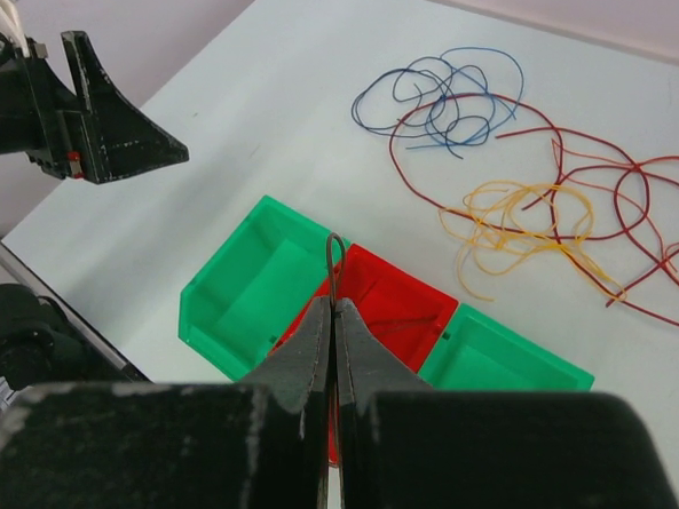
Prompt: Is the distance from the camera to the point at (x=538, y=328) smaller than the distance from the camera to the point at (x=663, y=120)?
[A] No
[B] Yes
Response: B

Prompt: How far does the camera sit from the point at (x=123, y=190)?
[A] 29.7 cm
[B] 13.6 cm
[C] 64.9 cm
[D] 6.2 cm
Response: C

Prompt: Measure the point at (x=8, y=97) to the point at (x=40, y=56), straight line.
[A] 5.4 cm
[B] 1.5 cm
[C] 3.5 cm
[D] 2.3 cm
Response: C

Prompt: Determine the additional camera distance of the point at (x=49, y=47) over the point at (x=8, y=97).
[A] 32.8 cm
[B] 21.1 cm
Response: A

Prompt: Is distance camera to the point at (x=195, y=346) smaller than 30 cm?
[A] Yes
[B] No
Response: B

